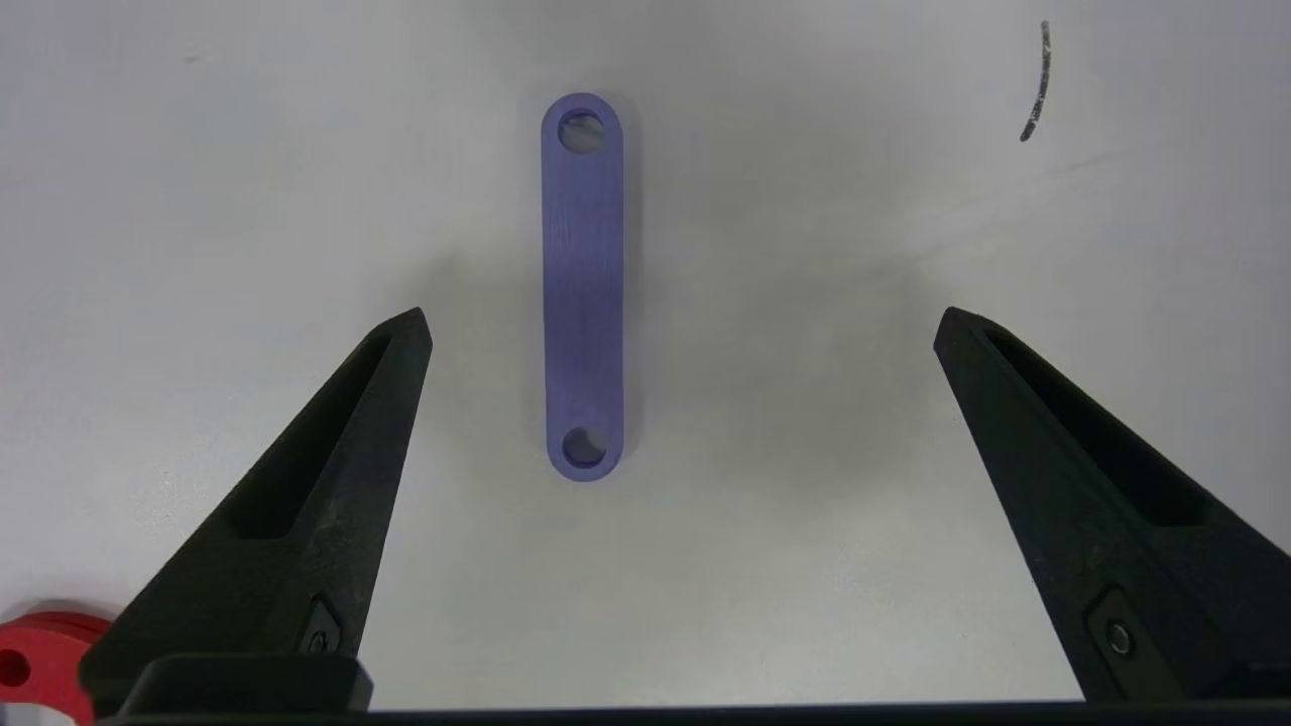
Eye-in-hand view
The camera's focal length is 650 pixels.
width of the purple bar at 584,287 in scene = 2 cm.
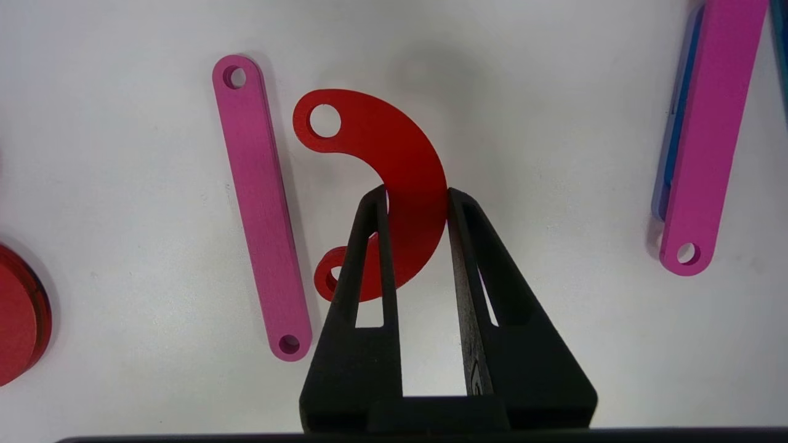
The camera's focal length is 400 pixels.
width of the pink bar at 262,208 in scene = 2 cm.
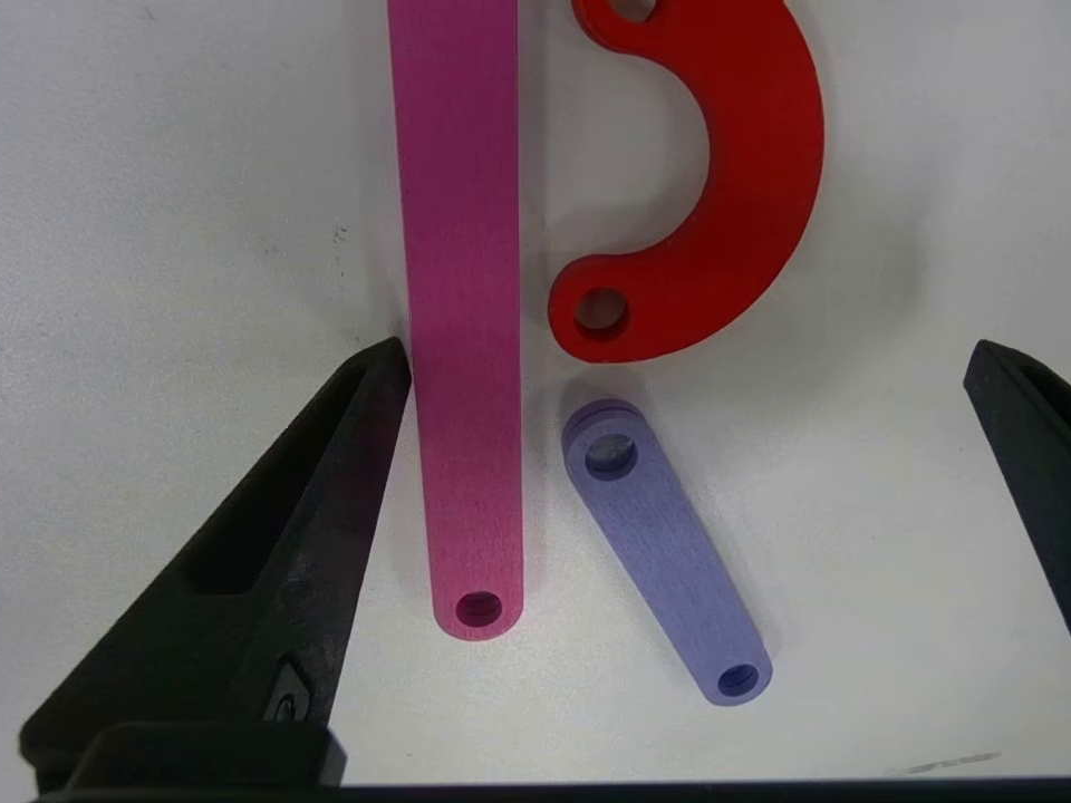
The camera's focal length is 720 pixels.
width of the short purple bar at 668,559 in scene = 2 cm.
